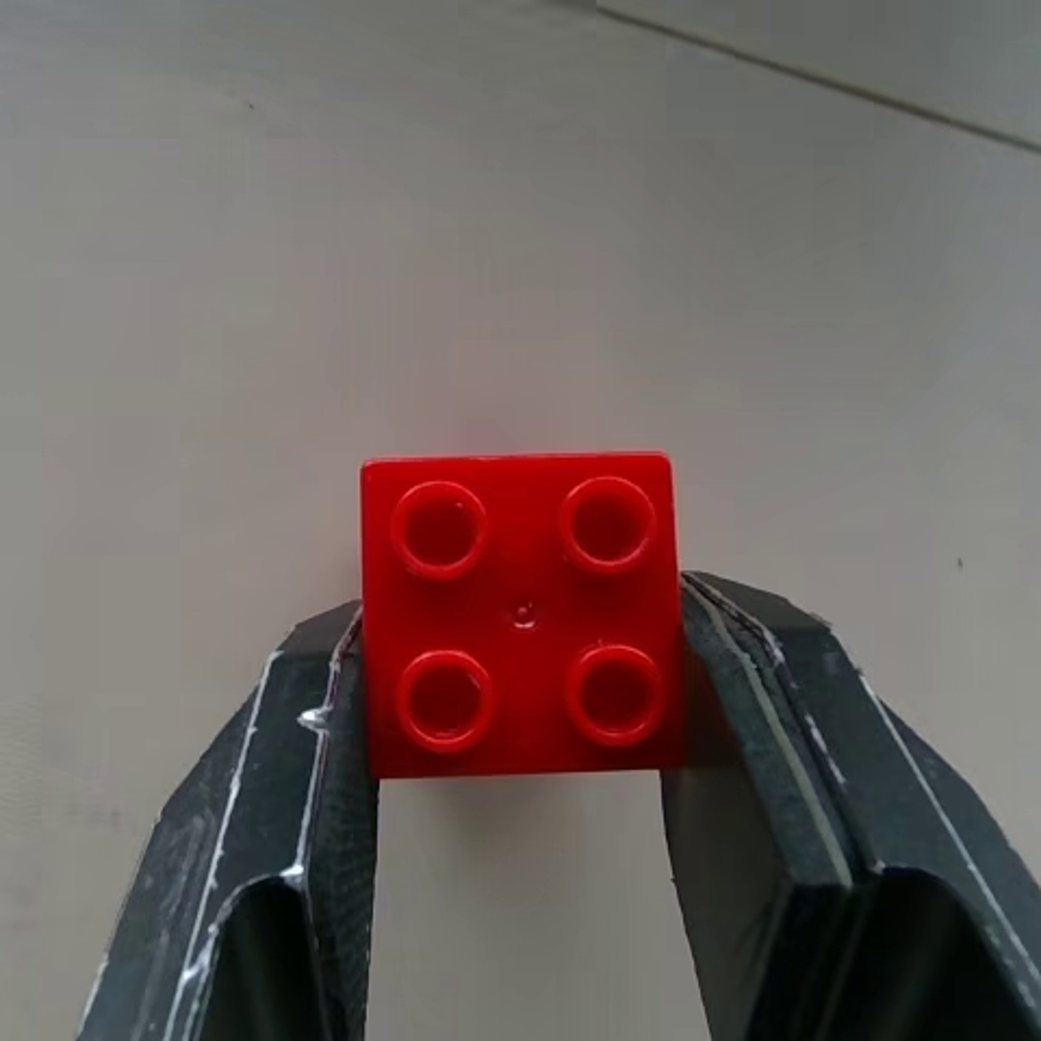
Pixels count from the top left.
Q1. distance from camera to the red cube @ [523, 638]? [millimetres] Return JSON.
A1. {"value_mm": 82}

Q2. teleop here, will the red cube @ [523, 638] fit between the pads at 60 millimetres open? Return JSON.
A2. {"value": true}

